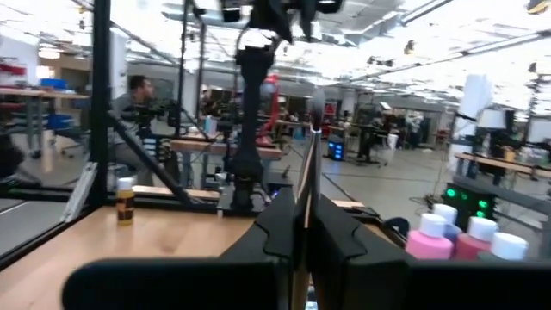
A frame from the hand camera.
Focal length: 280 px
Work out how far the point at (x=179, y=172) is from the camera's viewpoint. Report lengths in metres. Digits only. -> 2.076
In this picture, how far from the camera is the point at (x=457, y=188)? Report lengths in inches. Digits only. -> 128.0
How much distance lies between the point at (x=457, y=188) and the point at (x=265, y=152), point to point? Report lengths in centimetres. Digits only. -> 257.6
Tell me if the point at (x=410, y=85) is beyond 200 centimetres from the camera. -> yep
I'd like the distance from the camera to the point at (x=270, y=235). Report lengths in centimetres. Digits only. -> 6.8
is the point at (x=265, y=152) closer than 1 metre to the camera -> nope
